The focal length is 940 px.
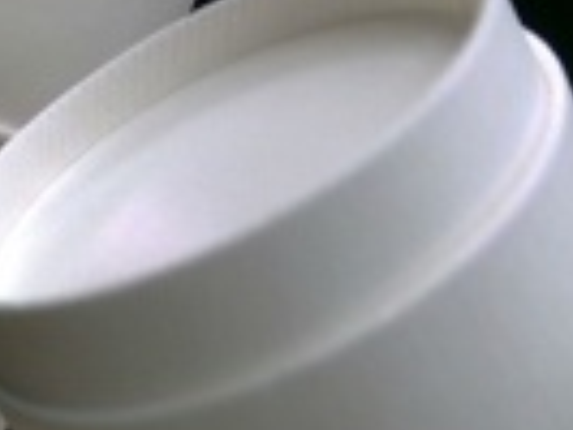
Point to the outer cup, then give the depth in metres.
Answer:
[385,402], 0.073 metres

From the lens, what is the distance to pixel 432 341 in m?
0.072

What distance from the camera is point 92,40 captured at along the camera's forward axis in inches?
7.21

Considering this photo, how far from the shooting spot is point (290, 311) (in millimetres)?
69

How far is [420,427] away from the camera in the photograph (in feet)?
0.245

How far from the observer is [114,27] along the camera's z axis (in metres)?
0.185

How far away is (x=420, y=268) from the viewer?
0.233 feet

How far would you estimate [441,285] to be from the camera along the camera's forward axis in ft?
0.234

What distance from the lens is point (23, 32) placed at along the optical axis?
17.5 cm
